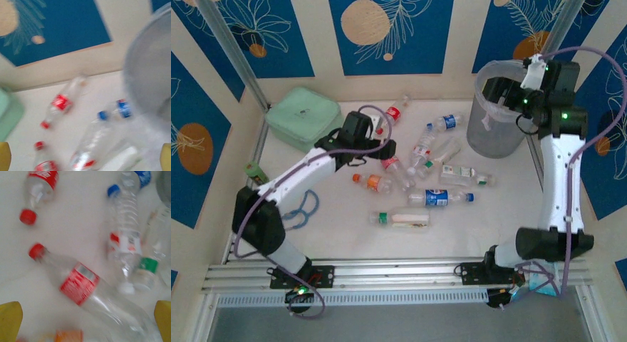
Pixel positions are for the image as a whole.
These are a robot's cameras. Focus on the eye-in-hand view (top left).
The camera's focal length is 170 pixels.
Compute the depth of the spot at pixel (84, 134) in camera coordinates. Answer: 549 millimeters
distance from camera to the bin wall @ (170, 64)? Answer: 372 millimeters
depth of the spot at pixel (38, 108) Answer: 703 millimeters
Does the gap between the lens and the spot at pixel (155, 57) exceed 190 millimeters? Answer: Yes
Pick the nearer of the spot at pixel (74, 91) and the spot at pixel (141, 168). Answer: The spot at pixel (141, 168)
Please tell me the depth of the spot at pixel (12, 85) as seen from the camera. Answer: 831 millimeters
